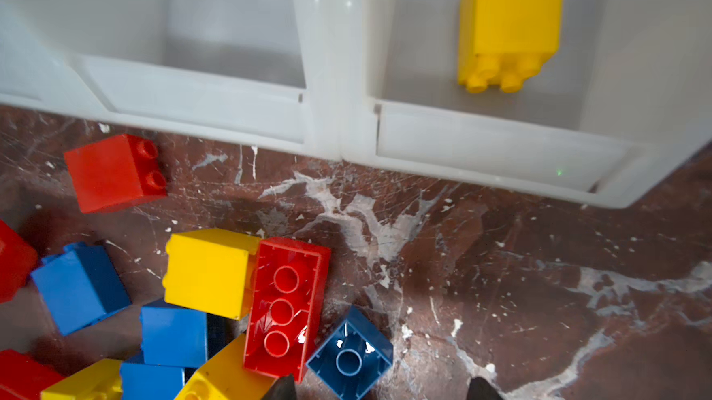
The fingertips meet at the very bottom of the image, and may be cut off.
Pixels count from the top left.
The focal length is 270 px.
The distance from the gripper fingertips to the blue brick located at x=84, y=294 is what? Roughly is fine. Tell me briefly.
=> About 0.18m from the blue brick located at x=84, y=294.
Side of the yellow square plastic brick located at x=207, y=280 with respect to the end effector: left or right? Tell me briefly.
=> Confirmed: left.
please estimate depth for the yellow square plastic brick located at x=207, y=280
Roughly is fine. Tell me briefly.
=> About 0.13m from the camera.
